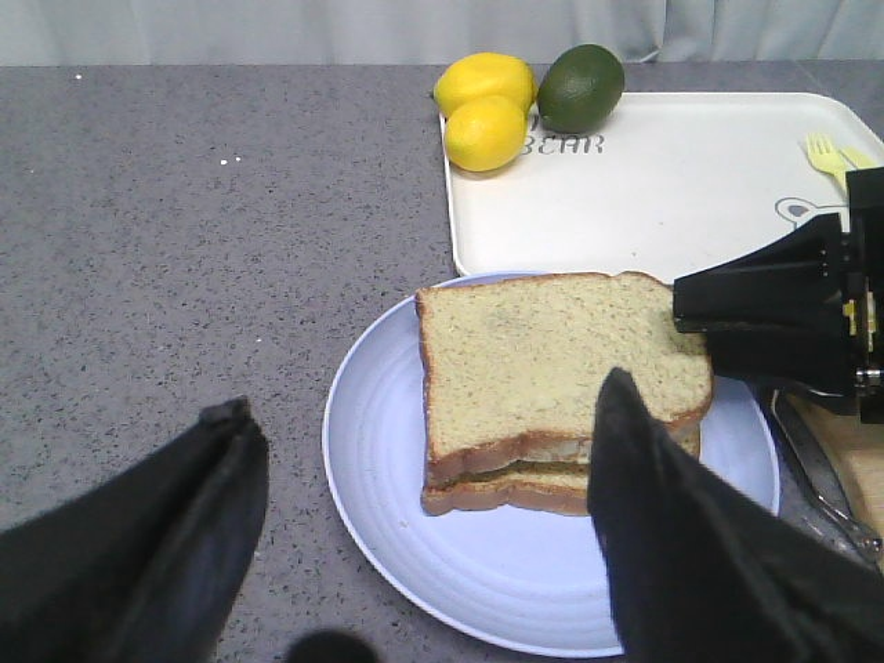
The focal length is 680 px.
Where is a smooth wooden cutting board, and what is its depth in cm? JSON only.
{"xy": [851, 442], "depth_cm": 35.6}
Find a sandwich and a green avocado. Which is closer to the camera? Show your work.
Sandwich: at (520, 351), depth ≈ 33.6 cm
Green avocado: at (582, 89), depth ≈ 56.1 cm
Comparison: 33.6 < 56.1
Closer to the camera: sandwich
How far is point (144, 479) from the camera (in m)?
0.08
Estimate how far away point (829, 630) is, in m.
0.06
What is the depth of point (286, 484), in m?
0.35
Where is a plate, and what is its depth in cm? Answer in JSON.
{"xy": [514, 576], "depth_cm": 31.4}
